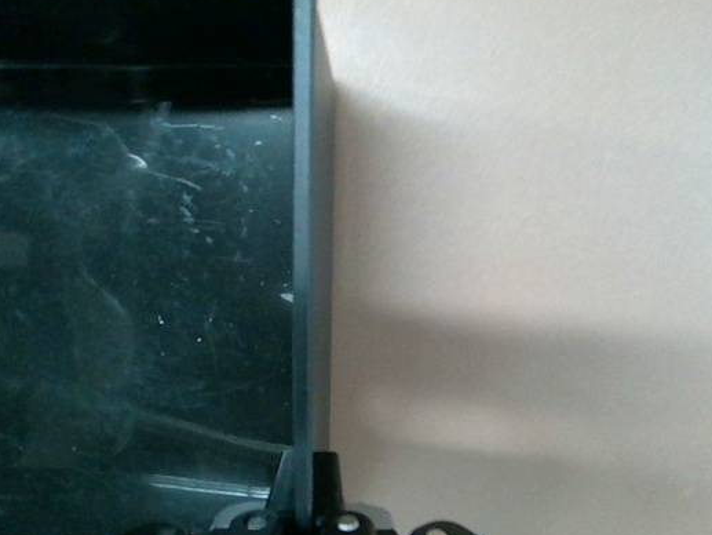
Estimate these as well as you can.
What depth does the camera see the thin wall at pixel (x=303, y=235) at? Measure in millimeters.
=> Approximately 109 mm.
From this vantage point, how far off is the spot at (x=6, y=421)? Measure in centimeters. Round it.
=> Roughly 22 cm.
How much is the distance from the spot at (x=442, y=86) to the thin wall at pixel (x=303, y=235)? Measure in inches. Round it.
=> They're about 5 in apart.
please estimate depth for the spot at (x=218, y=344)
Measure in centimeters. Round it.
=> It's about 21 cm away.
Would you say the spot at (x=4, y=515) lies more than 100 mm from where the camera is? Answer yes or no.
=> yes
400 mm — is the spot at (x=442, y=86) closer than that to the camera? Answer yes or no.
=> yes
